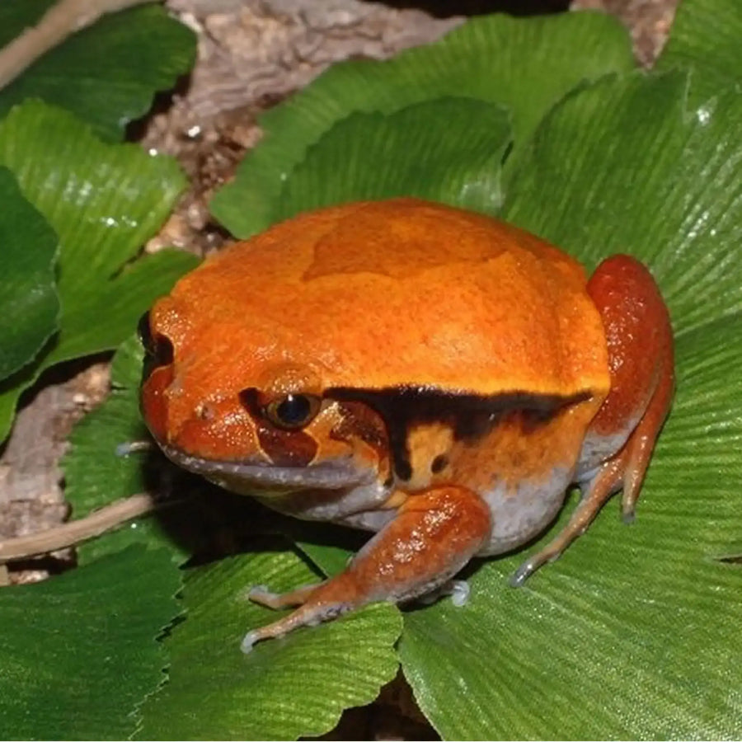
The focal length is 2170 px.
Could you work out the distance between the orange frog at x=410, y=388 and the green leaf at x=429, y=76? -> 101 mm
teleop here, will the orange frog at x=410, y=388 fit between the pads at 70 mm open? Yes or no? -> Yes
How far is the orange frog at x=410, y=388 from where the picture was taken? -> 257 mm
